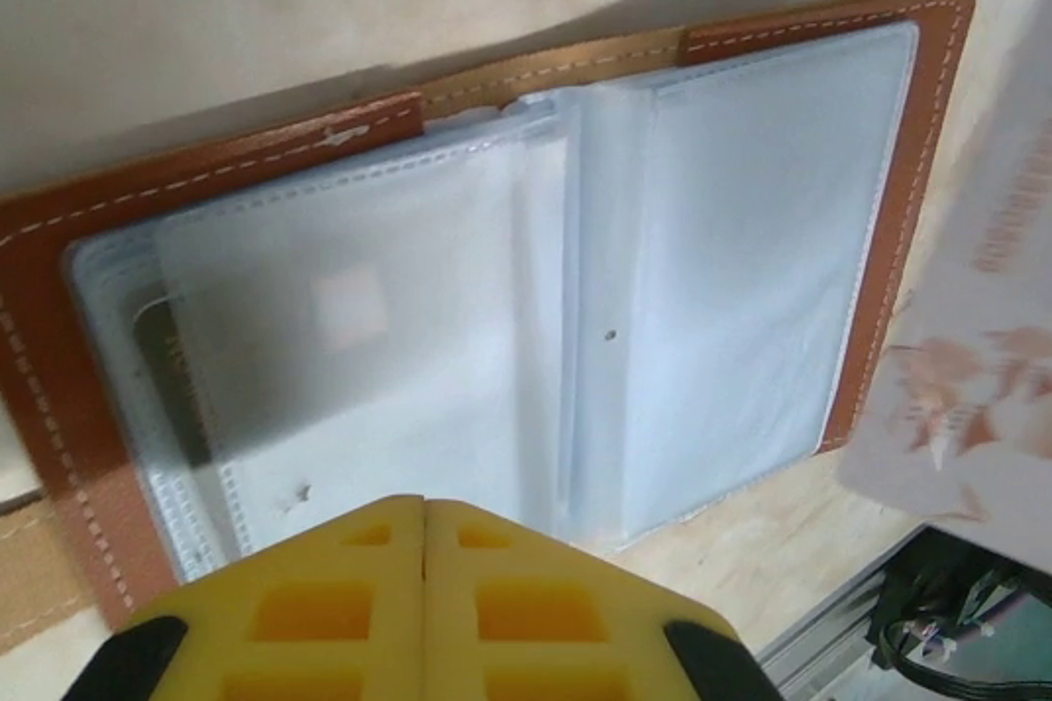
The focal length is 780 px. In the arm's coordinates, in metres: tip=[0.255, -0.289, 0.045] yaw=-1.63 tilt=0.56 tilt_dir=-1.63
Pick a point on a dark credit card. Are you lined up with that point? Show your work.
Dark credit card: pixel (169, 368)
Going straight down, the gripper lands at: (348, 444)
Offset right in the image ≈ -0.022 m
Offset up in the image ≈ 0.019 m
Image right, in the arm's axes = (cos(yaw), sin(yaw)) = (cos(-1.63), sin(-1.63)) = (-0.059, -0.998)
Image up, in the arm's axes = (-sin(yaw), cos(yaw)) = (0.998, -0.059)
Move = offset right · image right + offset up · image up = -0.022 · (-0.059, -0.998) + 0.019 · (0.998, -0.059) = (0.020, 0.021) m
Goal = tip + move = (0.255, -0.289) + (0.020, 0.021) = (0.275, -0.268) m
Length of the move = √(0.020² + 0.021²) = 0.029 m
Lined up (within 0.02 m)? 0.029 ≥ 0.02, so no
